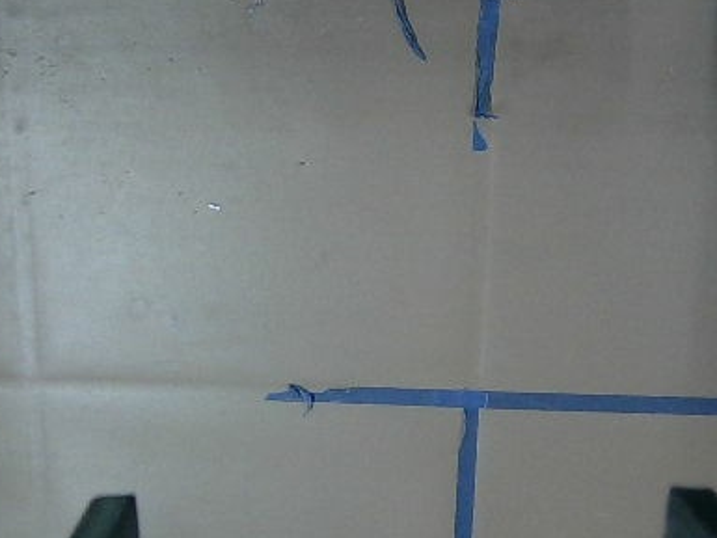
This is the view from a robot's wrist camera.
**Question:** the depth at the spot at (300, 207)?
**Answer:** 45.2 cm

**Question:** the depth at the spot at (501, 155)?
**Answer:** 43.9 cm

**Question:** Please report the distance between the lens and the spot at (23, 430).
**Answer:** 49.9 cm

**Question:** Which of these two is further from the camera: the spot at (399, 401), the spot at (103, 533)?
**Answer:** the spot at (399, 401)

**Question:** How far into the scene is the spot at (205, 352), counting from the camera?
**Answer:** 47.9 cm

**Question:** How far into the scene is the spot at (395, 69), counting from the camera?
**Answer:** 42.9 cm

